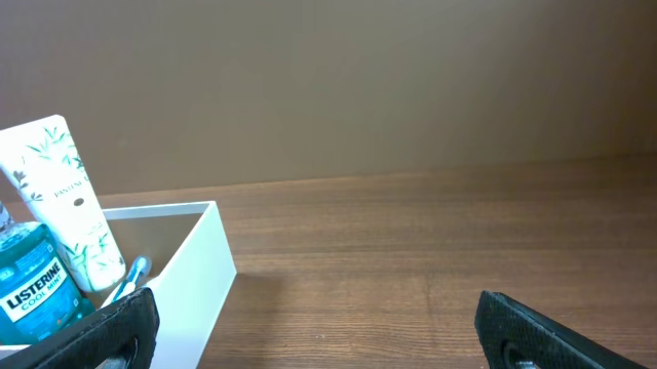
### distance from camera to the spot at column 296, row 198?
The depth is 57.2 cm.

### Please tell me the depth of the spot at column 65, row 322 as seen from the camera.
Its depth is about 30.6 cm.

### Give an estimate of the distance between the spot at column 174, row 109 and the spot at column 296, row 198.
Around 27.0 cm.

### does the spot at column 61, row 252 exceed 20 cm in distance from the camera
Yes.

